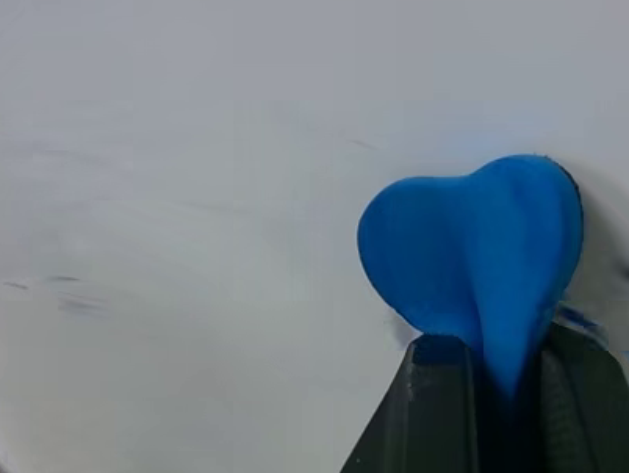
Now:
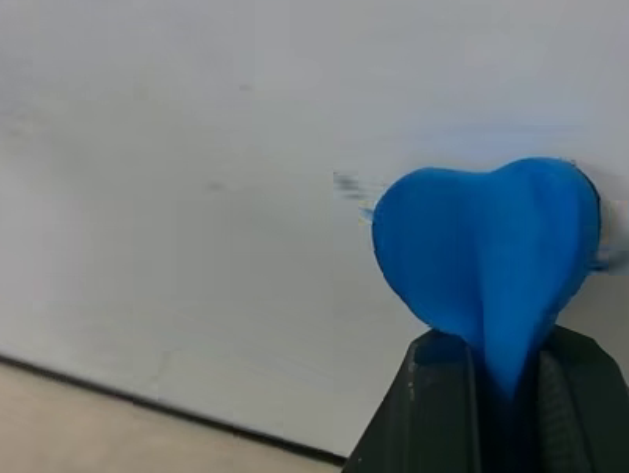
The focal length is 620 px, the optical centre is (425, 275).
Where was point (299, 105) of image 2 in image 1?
[123, 221]
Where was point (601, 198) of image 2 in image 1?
moved
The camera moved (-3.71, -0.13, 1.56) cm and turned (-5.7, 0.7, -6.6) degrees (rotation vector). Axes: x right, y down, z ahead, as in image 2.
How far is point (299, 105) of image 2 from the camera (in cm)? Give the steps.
In image 1: (123, 221)
Lens distortion: small
Corrected for the turn = (123, 221) rotated by (5.7, -0.7, 6.6) degrees = (120, 122)
Disparity in x = 120 - 299 = -179 px
Pixels from centre = 120 - 425 = -305 px
Depth = (focal length * move right - pixels from centre * move ahead) / disparity = (620 * (-3.71) - (-305) * 1.56) / (-179) = (-2300.2 - (-475.8)) / (-179) = -1824.4 / (-179) = 10.2 cm
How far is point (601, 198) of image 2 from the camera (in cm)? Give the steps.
In image 1: it moved, so can't triangulate
Estimated depth ~ 9.2 cm
